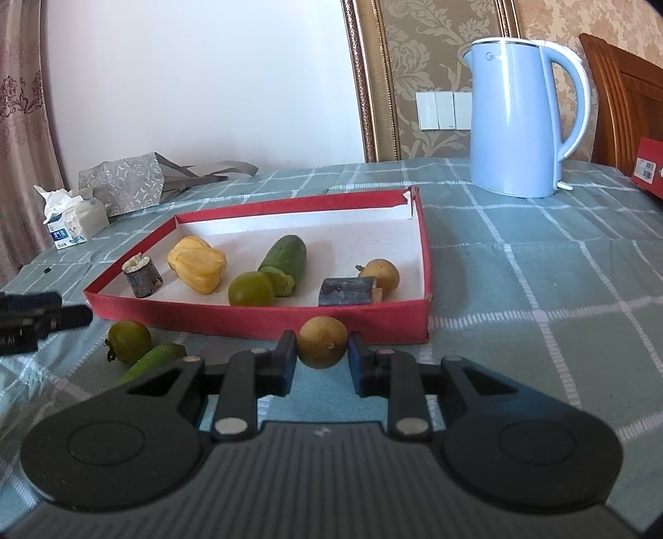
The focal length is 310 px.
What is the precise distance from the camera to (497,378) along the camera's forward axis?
71mm

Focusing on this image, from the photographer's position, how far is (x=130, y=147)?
87.1cm

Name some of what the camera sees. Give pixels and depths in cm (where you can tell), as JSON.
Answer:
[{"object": "cucumber", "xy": [286, 263], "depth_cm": 23.7}, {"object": "green round fruit", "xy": [251, 290], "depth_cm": 21.4}, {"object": "small yellow-brown round fruit", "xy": [323, 341], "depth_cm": 12.6}, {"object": "green pod", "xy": [153, 363]}, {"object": "checked desk", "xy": [538, 290], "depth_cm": 19.9}]

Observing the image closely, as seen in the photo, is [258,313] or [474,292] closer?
[258,313]

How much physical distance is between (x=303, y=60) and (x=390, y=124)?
0.956 ft

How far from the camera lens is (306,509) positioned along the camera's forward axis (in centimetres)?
3.6

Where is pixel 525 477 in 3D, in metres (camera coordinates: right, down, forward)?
(0.036, 0.037, 0.035)

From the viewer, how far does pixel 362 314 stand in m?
0.173

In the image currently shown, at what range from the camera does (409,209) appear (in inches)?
12.74

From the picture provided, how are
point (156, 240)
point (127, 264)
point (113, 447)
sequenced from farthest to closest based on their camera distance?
point (156, 240)
point (127, 264)
point (113, 447)

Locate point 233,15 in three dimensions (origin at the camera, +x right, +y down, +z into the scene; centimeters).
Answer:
(-24.4, -68.1, 62.4)

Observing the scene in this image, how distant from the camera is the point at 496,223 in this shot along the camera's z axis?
30.7 centimetres

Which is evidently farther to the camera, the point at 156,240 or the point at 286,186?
the point at 286,186

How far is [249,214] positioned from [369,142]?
16.21 inches

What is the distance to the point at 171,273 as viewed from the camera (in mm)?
310

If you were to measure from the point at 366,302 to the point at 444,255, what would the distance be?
0.126 m

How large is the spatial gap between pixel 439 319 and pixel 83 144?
134.5cm

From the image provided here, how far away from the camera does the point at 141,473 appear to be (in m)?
0.037
